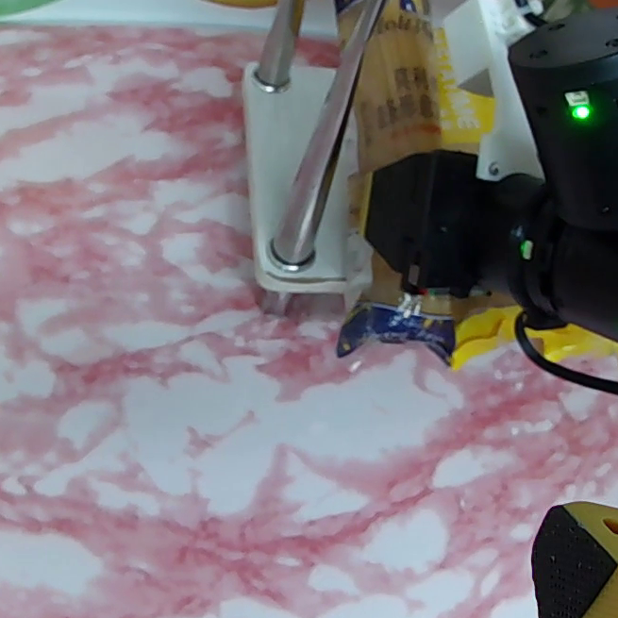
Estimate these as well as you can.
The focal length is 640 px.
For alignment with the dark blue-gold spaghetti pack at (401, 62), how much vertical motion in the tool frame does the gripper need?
12 millimeters up
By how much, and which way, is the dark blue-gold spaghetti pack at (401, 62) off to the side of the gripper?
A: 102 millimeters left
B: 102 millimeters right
B
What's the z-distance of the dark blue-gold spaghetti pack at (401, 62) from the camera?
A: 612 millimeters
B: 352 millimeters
B
